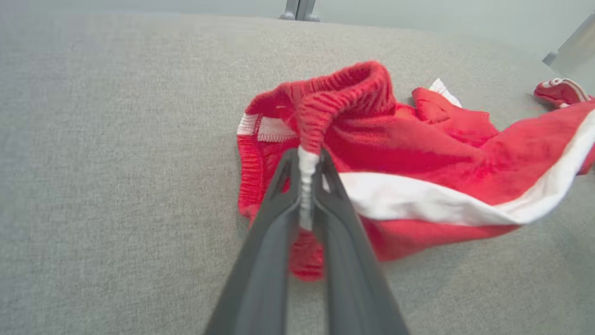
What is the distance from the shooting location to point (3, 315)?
153mm

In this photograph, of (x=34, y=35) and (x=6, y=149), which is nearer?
(x=6, y=149)

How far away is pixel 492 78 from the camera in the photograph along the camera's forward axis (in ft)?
1.417

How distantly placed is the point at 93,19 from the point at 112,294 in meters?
0.312

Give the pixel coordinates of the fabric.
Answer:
[387, 173]

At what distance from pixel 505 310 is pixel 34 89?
0.434 m

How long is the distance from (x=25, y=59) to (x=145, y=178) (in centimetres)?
18.9

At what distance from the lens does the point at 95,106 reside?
0.236 metres

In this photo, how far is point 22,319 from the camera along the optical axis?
0.155 m

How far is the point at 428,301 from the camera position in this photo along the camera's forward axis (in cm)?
21.9

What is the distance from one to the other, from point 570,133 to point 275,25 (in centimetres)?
34.9

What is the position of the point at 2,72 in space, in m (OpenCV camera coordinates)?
(-0.269, -0.086, 0.239)

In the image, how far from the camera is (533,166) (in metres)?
0.162

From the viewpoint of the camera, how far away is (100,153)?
0.703 ft

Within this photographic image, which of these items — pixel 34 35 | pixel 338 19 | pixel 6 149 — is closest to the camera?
pixel 6 149

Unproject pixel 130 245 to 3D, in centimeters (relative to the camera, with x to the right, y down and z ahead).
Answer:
(-10.7, 5.0, 18.7)

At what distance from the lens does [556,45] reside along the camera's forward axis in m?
1.000

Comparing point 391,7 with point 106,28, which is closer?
point 106,28
